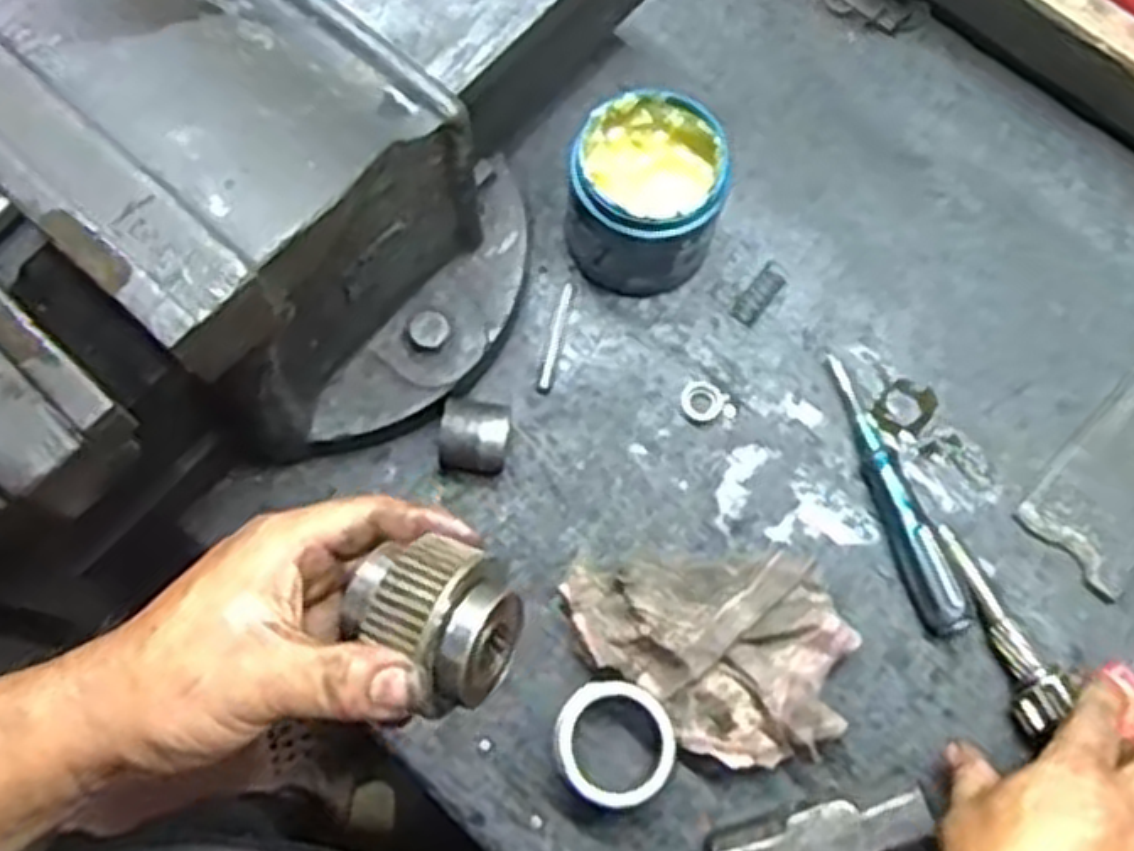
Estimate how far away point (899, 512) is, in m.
0.667
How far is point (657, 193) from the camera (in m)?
0.673
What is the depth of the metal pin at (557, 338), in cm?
72.3
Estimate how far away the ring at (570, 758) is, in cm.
63.7
